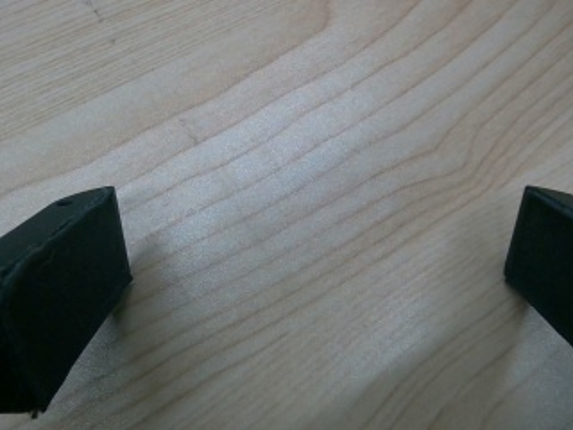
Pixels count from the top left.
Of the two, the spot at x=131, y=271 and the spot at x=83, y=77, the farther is the spot at x=83, y=77.
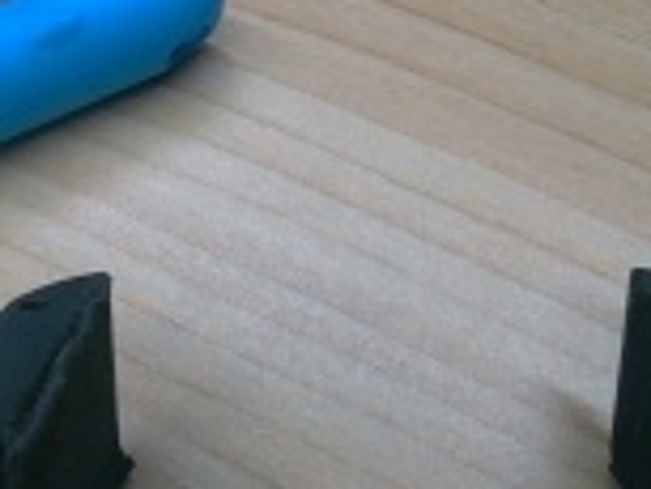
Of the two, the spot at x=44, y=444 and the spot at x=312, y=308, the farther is the spot at x=312, y=308.
